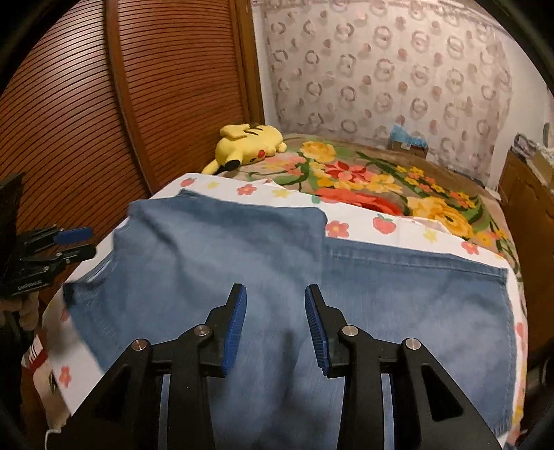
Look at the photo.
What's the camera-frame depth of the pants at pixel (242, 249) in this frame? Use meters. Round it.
0.21
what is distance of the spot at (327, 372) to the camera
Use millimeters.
66
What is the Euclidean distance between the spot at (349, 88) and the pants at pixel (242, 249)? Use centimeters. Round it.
193
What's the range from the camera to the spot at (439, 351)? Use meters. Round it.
0.13
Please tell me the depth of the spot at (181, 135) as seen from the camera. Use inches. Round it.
32
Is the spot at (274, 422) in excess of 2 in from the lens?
Yes
